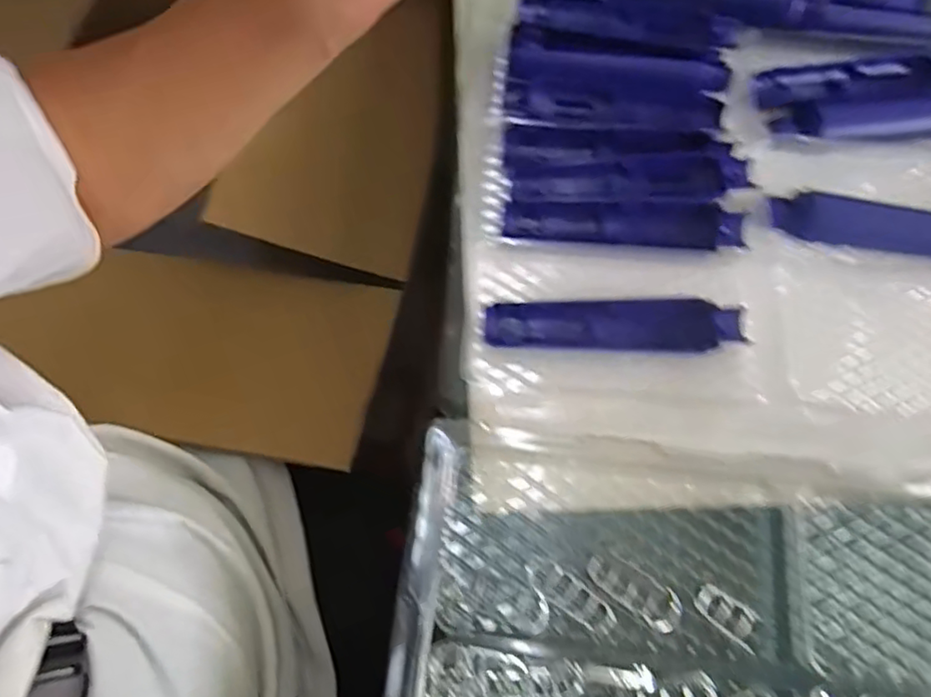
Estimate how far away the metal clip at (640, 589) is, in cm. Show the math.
Edge pixels: (592, 556), (679, 623)
Actual size ~ 6.2 cm
Apparent size = sqrt((679 - 592)**2 + (623 - 556)**2) = 110 px
Focal length ~ 620 px
Depth = focal length * actual size / apparent size = 620 * 6.2 / 110 = 34.9 cm
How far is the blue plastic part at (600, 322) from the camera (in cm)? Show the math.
Edge pixels: (483, 324), (742, 324)
Actual size ~ 16.9 cm
Apparent size = 742 - 483 = 259 px
Depth = focal length * actual size / apparent size = 620 * 16.9 / 259 = 40.5 cm
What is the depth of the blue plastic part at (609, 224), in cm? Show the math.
Edge pixels: (502, 225), (742, 227)
Actual size ~ 16.7 cm
Apparent size = sqrt((742 - 502)**2 + (227 - 225)**2) = 240 px
Depth = focal length * actual size / apparent size = 620 * 16.7 / 240 = 43.1 cm
